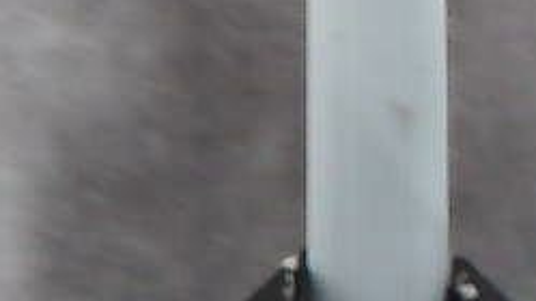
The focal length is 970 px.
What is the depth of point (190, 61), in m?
0.166
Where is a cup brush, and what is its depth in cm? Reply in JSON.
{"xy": [377, 119], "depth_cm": 11.8}
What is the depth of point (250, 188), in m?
0.163
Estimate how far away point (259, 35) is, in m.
0.169
